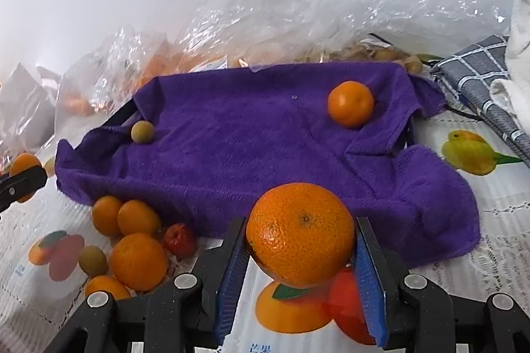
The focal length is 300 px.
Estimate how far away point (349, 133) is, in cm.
26.6
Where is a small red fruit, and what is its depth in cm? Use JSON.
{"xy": [179, 239], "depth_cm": 17.9}
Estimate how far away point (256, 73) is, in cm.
34.3
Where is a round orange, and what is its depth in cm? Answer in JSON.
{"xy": [301, 235], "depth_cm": 9.7}
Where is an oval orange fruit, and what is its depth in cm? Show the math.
Position in the image: (349, 104)
Edges: (343, 126), (357, 82)
Size in pixels = sqrt((357 - 343)**2 + (126 - 82)**2) = 46 px
Physical size ~ 4.2 cm
Depth = focal length * physical size / size in pixels = 300 * 4.2 / 46 = 27.4 cm
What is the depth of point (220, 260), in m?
0.085
